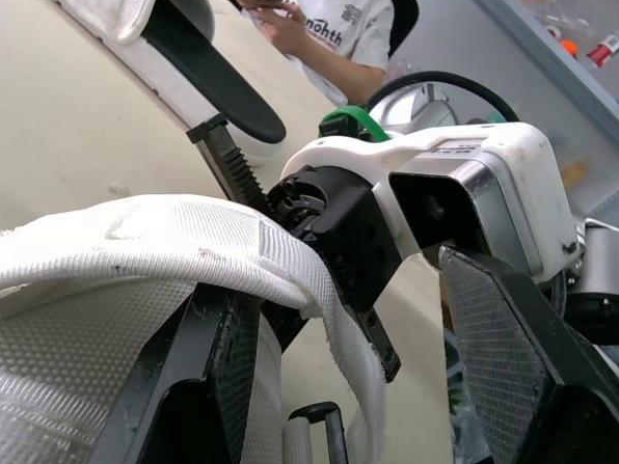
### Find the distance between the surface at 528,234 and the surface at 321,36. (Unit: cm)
100.3 centimetres.

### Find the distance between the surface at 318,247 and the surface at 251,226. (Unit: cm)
4.3 centimetres.

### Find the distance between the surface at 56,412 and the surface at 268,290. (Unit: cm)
4.4 centimetres.

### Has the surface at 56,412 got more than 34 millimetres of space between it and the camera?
Yes.

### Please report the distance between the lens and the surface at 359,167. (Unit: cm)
15.3 centimetres.

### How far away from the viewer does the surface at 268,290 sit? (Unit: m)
0.080 metres.

